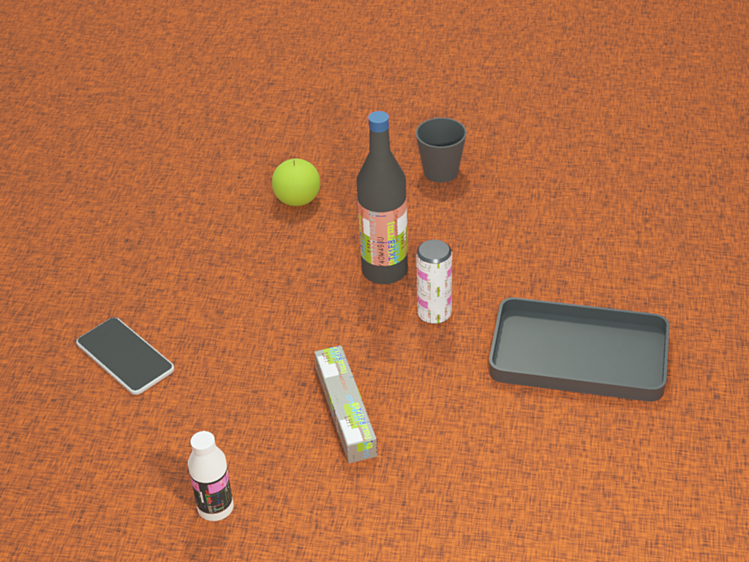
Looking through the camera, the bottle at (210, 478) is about 165 cm away.
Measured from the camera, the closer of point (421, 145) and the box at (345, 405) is the box at (345, 405).
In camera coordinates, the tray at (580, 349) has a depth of 192 cm.
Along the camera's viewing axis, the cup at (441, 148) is 217 cm out.
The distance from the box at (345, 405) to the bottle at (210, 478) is 24 cm.
